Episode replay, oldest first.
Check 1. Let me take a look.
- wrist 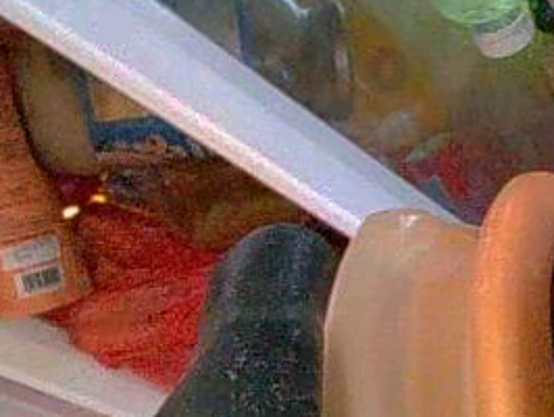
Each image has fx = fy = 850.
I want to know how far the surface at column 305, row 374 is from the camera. about 0.075 meters
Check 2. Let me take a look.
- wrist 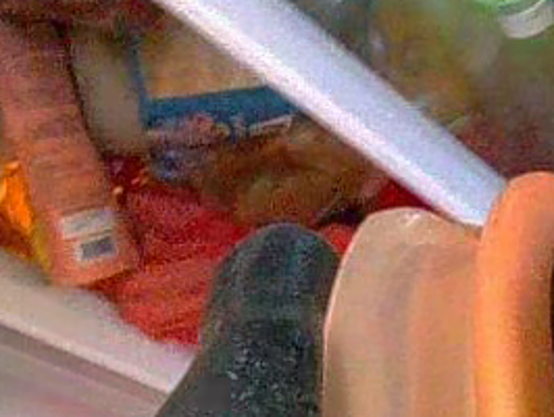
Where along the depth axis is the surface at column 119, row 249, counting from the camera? about 0.445 meters
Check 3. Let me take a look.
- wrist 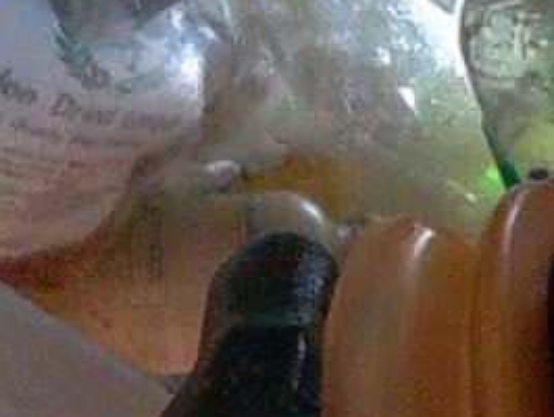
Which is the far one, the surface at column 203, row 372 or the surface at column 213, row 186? the surface at column 213, row 186
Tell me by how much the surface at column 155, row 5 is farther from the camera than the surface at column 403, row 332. about 0.125 meters
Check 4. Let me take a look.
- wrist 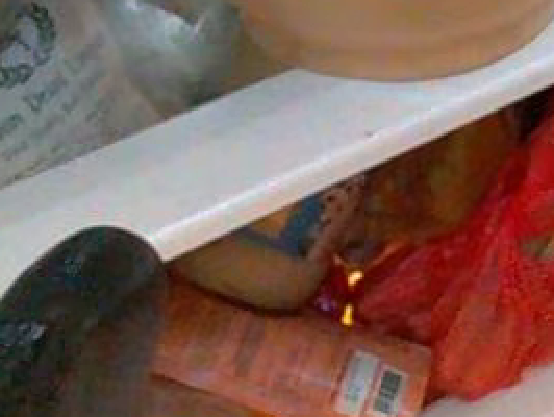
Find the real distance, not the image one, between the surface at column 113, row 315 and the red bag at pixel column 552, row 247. about 0.298 meters
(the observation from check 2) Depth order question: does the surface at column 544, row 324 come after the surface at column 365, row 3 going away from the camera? no
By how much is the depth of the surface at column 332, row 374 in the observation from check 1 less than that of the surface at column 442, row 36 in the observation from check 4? 0.109 meters
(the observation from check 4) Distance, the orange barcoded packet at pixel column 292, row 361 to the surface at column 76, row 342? about 0.283 meters
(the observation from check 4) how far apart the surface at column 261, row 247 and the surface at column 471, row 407 about 0.129 meters
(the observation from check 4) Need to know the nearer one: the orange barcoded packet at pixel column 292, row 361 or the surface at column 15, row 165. the surface at column 15, row 165
